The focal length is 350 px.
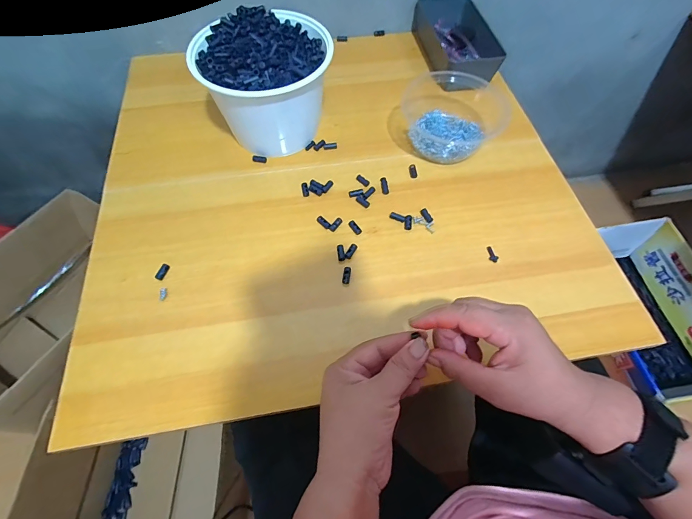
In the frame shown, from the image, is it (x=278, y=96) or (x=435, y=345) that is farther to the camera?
(x=278, y=96)

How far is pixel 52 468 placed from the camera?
56.8 cm

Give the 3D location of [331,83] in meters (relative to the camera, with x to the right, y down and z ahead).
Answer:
(-0.023, -0.279, 0.555)

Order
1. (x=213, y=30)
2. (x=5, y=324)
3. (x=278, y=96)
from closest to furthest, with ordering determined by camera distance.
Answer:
(x=278, y=96) → (x=213, y=30) → (x=5, y=324)

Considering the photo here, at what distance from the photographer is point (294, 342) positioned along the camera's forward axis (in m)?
0.367

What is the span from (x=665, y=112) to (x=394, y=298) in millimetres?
1406

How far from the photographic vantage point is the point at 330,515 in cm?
22.5

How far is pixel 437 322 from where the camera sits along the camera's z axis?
0.897ft

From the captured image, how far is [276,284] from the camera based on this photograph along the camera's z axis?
397mm

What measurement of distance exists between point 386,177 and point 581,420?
1.079ft

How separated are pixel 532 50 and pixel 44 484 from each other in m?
1.184

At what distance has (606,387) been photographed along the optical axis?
9.87 inches

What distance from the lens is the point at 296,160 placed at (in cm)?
47.5

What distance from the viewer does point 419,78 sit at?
55.1 cm

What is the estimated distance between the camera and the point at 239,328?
372 mm

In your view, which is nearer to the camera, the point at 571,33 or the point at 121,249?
the point at 121,249

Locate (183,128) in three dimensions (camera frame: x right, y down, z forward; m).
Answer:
(-0.235, -0.189, 0.506)

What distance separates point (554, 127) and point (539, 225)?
633 mm

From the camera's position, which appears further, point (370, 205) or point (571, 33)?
point (571, 33)

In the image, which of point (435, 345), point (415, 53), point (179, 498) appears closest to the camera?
point (435, 345)

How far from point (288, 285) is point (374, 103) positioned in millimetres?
318

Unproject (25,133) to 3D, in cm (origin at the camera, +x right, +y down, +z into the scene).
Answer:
(-63.0, -24.7, 68.8)

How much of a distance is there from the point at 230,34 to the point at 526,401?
1.632 ft
